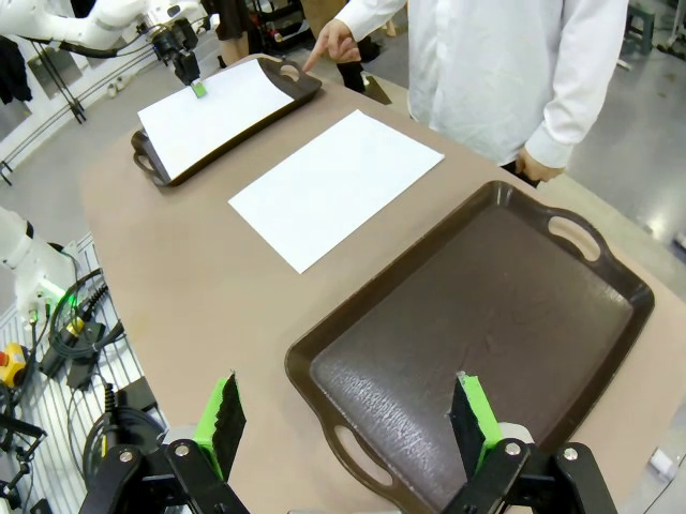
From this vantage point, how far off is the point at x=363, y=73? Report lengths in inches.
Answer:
91.3
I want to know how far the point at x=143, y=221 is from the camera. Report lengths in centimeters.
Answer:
64.5
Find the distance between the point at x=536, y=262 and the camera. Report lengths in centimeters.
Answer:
45.2
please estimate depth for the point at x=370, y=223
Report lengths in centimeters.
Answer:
54.2
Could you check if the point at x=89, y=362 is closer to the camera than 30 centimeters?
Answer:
no
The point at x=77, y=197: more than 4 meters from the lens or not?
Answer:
no
